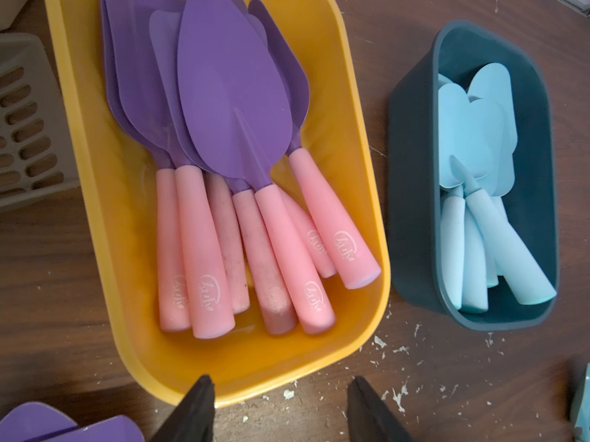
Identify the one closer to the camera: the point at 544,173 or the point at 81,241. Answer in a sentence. Of the point at 544,173 and the point at 81,241, the camera is closer to the point at 81,241.
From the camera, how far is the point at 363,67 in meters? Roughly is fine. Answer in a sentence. The camera is separated from the point at 363,67 by 0.28 meters.
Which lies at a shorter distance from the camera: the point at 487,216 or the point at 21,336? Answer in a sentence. Measured from the camera, the closer of the point at 487,216 and the point at 21,336 is the point at 21,336.
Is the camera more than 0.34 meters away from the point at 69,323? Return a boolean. false
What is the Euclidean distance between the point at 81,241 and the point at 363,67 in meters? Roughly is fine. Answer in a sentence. A string stretched from the point at 81,241 to the point at 363,67 would measure 0.30 meters.
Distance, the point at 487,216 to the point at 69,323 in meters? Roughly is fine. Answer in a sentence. The point at 487,216 and the point at 69,323 are 0.35 meters apart.
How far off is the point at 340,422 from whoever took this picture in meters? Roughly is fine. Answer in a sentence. The range from the camera to the point at 340,422 is 0.22 meters.
